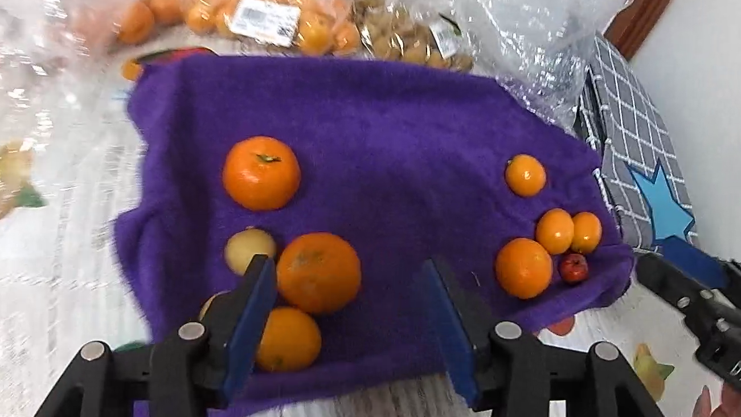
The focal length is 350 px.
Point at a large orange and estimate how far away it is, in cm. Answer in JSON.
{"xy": [318, 271], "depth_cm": 15.9}
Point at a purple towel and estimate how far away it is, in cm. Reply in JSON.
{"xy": [404, 152], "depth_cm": 25.9}
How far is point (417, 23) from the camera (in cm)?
30.8
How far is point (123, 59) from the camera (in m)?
0.247
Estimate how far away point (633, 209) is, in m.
0.280
